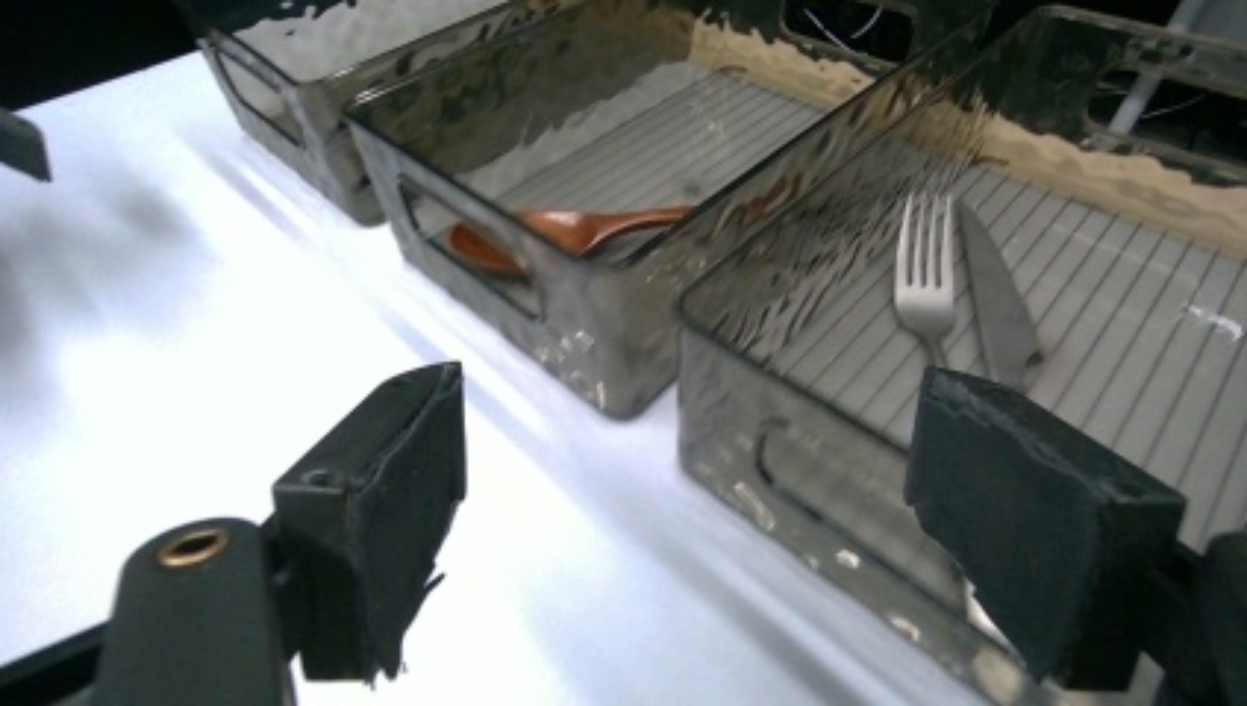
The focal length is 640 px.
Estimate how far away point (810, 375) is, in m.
0.246
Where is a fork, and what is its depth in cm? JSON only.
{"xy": [924, 277], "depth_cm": 27.3}
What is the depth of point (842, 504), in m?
0.167
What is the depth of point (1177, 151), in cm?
28.0
